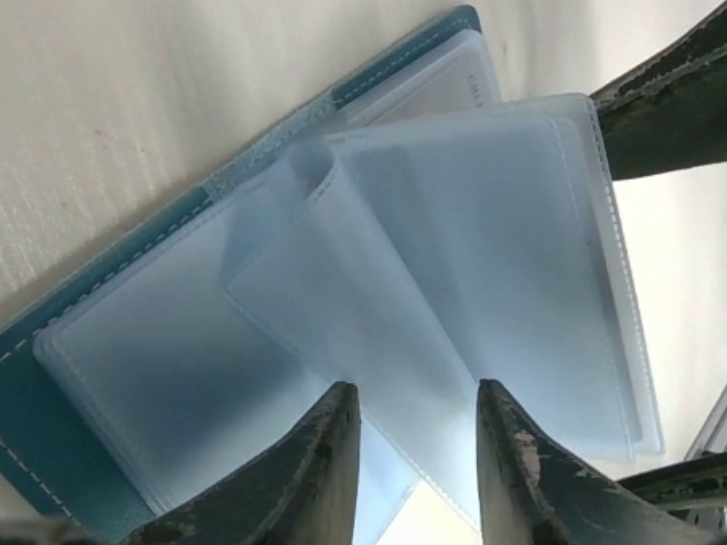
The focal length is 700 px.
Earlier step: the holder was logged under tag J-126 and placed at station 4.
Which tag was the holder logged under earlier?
The holder was logged under tag J-126.

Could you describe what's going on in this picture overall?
A teal holder with stitched-looking edges lies open on a pale surface, with cloudy clear plastic sleeves inside it. Some of the sleeves are lifted and curled over to one side. Dark, worn gripper fingers reach in from the edges of the view.

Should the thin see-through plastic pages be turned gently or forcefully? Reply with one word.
Gently

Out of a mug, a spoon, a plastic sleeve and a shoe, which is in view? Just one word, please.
Sleeve

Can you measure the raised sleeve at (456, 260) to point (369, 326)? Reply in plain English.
Approximately 24 millimetres.

